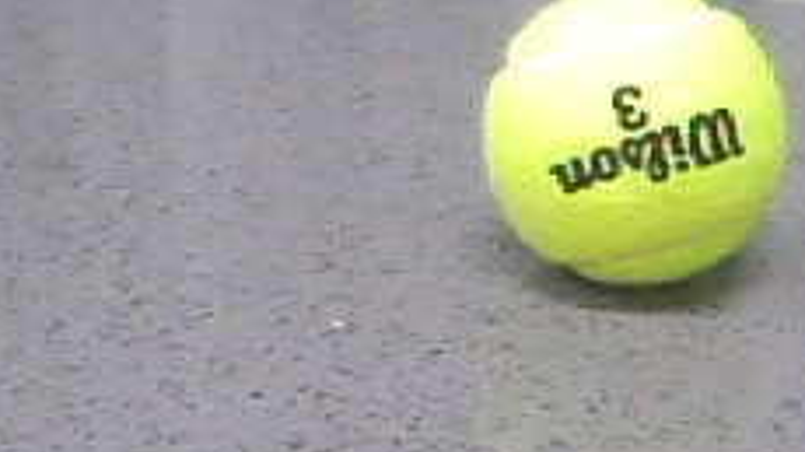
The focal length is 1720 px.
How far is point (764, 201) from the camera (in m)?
0.371
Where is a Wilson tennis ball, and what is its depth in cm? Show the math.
Location: (635, 134)
Opposite edges: (484, 131), (789, 131)
Apparent size = 789 − 484 = 305 px
Actual size ≈ 6.4 cm
Distance from the camera = focal length × actual size ÷ apparent size = 1720 × 6.4 ÷ 305 = 36.1 cm
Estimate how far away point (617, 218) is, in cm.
35.6
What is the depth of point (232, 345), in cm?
34.8
